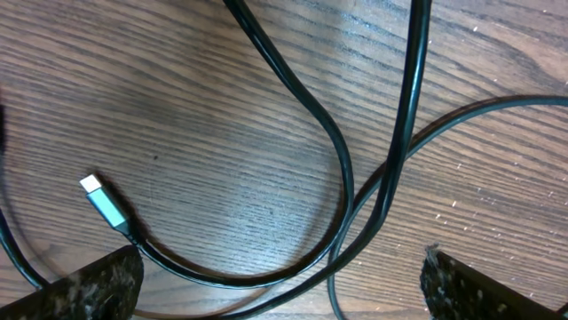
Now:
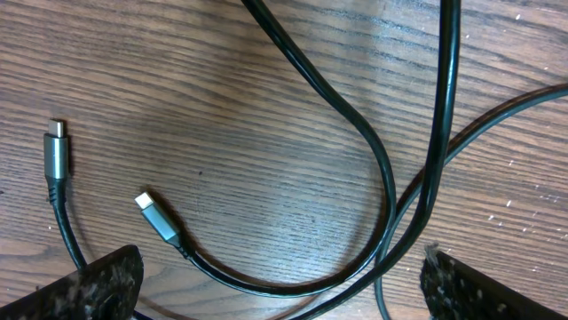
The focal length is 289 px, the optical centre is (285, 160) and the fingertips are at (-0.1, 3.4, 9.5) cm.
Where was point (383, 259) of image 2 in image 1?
[341, 253]
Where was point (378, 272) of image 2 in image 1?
[336, 266]
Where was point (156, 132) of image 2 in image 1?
[108, 109]
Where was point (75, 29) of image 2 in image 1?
out of view
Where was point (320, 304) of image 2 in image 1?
[275, 296]
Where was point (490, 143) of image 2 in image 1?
[442, 146]
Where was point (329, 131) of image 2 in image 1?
[293, 123]
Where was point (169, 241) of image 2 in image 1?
[118, 228]
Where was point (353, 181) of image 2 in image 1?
[313, 175]
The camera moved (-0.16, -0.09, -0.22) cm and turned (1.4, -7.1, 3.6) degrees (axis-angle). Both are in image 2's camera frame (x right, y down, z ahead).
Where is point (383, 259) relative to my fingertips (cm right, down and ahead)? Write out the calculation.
In image 1: (341, 253)
Lens distortion: small
With the camera's turn undone = (341, 253) rotated by (-1.4, 7.1, -3.6) degrees = (386, 259)
Shift in x = 386 - 383 = 3 px, too small to triangulate
Depth ≈ 15.4 cm
Right of the camera = (x - centre x) · depth / focal length = (383 - 285) · 15.4 / 289 = 5.2 cm
Down from the camera = (y - centre y) · depth / focal length = (259 - 160) · 15.4 / 289 = 5.3 cm
From the fingertips = (right, down, depth) - fingertips = (5.2, 5.3, 15.4) - (-0.1, 3.4, 9.5) = (5.3, 1.9, 5.9) cm
Is that point where the fingertips would close? no
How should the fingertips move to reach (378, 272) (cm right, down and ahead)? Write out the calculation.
In image 1: (336, 266)
Lens distortion: small
With the camera's turn undone = (336, 266) rotated by (-1.4, 7.1, -3.6) degrees = (382, 273)
Shift in x = 382 - 378 = 4 px, too small to triangulate
Depth ≈ 15.4 cm
Right of the camera = (x - centre x) · depth / focal length = (378 - 285) · 15.4 / 289 = 5.0 cm
Down from the camera = (y - centre y) · depth / focal length = (272 - 160) · 15.4 / 289 = 6.0 cm
From the fingertips = (right, down, depth) - fingertips = (5.0, 6.0, 15.4) - (-0.1, 3.4, 9.5) = (5.1, 2.6, 5.9) cm
Is that point where the fingertips would close? no
